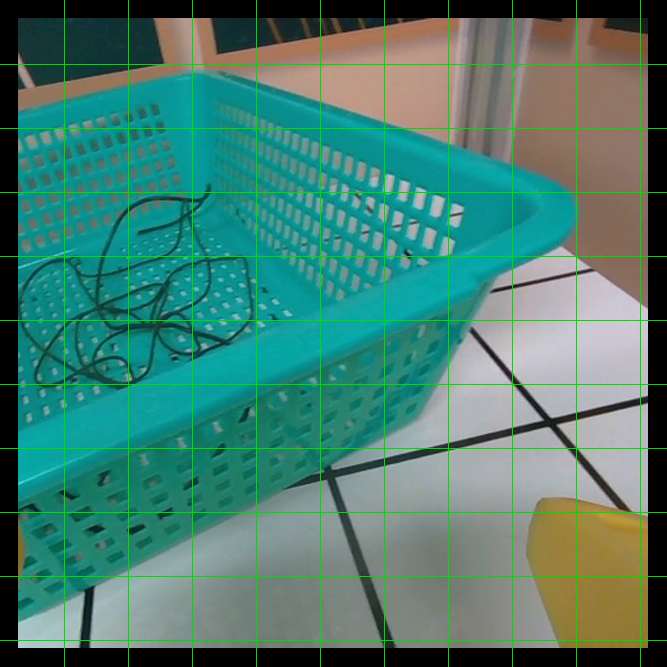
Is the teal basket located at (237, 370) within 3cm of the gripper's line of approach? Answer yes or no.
yes
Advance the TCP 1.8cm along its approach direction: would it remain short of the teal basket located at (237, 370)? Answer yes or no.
yes
